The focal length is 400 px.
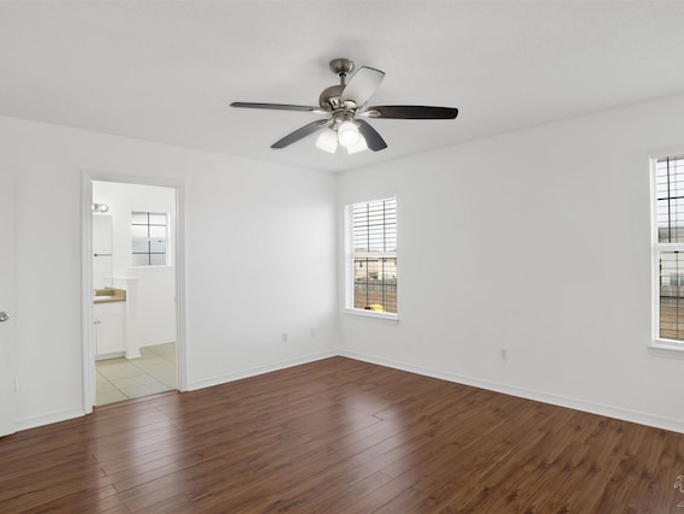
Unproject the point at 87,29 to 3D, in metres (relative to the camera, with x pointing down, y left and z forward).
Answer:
(-1.20, 1.34, 2.18)

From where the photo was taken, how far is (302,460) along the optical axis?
9.19 feet

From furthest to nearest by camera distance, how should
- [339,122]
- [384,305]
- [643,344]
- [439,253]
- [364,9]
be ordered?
[384,305] → [439,253] → [643,344] → [339,122] → [364,9]

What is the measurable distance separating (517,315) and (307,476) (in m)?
2.53

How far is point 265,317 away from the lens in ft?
16.5

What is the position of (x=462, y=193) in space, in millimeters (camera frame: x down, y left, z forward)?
(-702, -1329, 4374)

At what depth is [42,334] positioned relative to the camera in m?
3.60

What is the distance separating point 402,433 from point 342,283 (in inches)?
113

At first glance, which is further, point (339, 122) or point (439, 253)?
point (439, 253)

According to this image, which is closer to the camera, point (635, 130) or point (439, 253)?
point (635, 130)

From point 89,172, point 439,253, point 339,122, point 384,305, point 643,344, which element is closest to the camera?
point 339,122

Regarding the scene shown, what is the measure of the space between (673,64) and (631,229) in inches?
49.8

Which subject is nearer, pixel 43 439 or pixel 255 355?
pixel 43 439

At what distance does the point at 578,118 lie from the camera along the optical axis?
11.5 feet

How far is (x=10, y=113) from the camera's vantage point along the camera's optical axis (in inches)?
133

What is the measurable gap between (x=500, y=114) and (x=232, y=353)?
377cm

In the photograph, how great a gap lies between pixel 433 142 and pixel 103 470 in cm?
401

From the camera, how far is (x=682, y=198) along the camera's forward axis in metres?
3.10

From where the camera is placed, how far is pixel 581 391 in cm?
352

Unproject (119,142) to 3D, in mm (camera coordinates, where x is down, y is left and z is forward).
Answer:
(-1107, 2149, 3979)

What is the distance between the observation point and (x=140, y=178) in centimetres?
411

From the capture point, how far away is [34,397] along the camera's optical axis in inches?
139

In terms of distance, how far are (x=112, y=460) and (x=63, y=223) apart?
6.92ft
